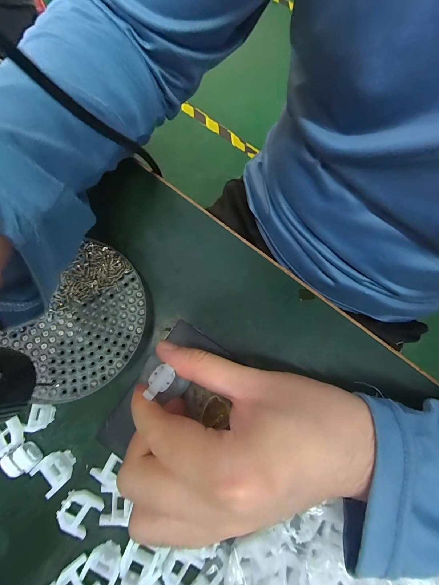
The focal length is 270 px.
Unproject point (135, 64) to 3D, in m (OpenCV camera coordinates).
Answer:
(-0.061, -0.166, 0.194)

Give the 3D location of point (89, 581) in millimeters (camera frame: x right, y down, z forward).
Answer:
(-81, 181, 168)

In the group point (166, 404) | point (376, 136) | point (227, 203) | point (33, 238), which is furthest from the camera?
point (227, 203)

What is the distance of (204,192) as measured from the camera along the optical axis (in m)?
1.335

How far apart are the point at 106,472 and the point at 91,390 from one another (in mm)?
54

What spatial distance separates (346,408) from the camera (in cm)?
13.6

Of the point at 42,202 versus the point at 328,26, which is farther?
the point at 328,26

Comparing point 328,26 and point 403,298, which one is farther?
point 403,298

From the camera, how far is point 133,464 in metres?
0.132

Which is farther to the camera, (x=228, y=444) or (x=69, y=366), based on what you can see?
(x=69, y=366)

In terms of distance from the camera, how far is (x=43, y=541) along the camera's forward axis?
0.170 meters

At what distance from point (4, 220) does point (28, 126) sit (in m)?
0.057

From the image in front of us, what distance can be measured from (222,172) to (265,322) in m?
1.270

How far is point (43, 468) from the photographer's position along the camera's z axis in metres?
0.177

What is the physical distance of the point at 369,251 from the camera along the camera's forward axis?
0.275m

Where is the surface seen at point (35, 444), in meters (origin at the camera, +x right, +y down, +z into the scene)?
(-0.124, 0.103, 0.180)

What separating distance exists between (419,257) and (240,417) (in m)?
0.246

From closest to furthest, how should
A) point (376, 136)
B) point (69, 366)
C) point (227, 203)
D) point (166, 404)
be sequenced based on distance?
1. point (166, 404)
2. point (69, 366)
3. point (376, 136)
4. point (227, 203)

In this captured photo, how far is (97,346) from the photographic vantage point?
19.1cm

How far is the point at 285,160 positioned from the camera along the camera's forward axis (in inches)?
12.34

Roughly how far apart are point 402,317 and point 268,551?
0.324m

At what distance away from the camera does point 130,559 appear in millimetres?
168

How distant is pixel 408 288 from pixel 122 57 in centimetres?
34.2
